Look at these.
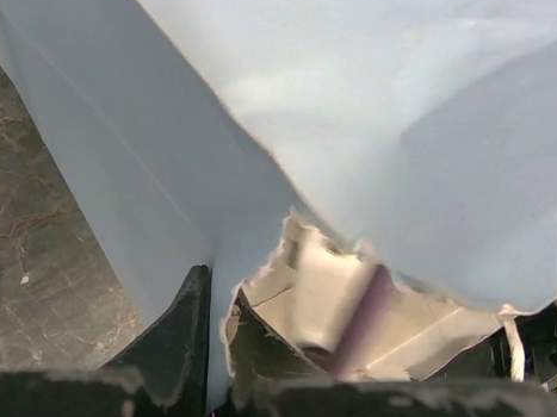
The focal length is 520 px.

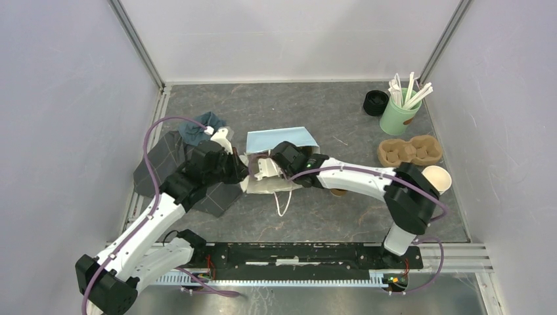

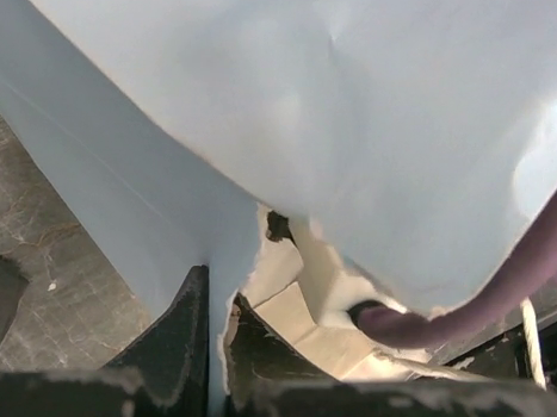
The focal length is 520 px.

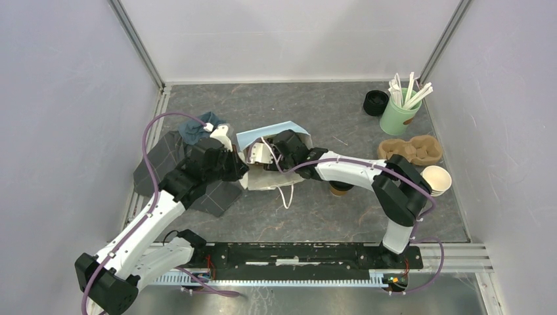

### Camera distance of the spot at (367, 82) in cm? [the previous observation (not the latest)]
Approx. 10.1 centimeters.

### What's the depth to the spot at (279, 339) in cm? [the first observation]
Approx. 9.3 centimeters.

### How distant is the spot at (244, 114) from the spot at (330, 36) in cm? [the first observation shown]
Approx. 2.5 centimeters.

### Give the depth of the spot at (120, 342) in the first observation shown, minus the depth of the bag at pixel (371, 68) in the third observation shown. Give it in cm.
19.6 centimeters.

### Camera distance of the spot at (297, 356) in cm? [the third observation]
Approx. 8.5 centimeters.

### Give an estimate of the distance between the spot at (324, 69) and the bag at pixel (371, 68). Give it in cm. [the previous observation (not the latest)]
Approx. 0.9 centimeters.

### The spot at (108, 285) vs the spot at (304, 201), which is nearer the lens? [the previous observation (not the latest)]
The spot at (304, 201).

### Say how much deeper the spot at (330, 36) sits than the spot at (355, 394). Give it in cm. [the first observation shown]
Approx. 7.5 centimeters.

